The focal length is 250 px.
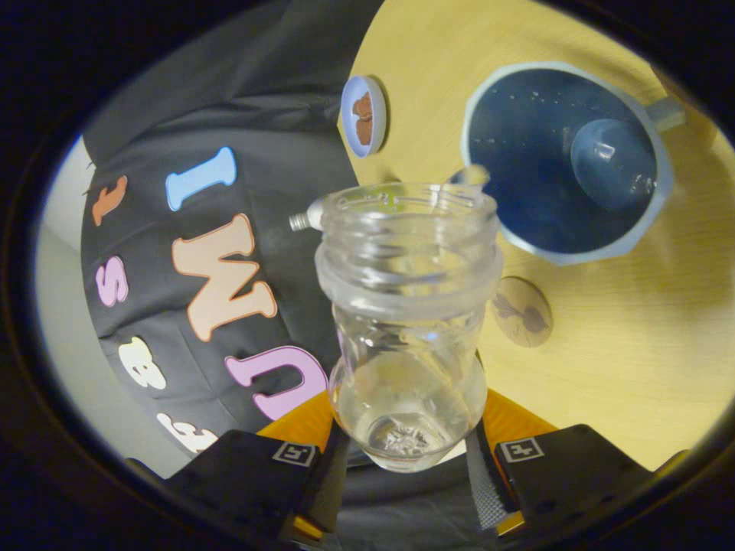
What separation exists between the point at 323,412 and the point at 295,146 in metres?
0.820

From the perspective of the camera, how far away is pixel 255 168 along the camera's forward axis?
67.2cm

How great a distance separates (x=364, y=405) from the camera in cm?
8.9

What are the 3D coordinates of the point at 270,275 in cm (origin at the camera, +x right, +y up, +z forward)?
(-28.0, 0.1, 68.7)

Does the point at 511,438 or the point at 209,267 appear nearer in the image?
the point at 511,438

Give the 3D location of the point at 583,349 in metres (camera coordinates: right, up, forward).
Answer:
(0.193, -0.077, 0.156)

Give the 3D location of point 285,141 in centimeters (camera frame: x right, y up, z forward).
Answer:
(-28.6, 49.0, 67.3)

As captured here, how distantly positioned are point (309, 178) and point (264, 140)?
9.92 inches

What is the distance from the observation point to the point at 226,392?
26.16 inches

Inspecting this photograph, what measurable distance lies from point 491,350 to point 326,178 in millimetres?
670

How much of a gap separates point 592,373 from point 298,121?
988 millimetres

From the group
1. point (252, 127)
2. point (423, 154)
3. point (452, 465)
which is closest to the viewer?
point (423, 154)

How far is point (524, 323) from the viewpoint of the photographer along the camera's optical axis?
234mm

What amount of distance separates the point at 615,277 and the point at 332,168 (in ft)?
2.460

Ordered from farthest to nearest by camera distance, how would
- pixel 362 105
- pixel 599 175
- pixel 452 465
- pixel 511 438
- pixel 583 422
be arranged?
pixel 452 465 > pixel 362 105 > pixel 583 422 > pixel 599 175 > pixel 511 438

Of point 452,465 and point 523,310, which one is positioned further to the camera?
point 452,465

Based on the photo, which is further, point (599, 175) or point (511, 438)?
point (599, 175)

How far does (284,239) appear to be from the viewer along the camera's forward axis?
0.691m

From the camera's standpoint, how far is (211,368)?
0.660 metres

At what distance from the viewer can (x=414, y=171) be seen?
0.347m

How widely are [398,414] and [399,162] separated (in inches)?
16.08

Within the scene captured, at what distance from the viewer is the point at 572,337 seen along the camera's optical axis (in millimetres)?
168

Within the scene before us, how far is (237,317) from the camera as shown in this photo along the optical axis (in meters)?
0.673
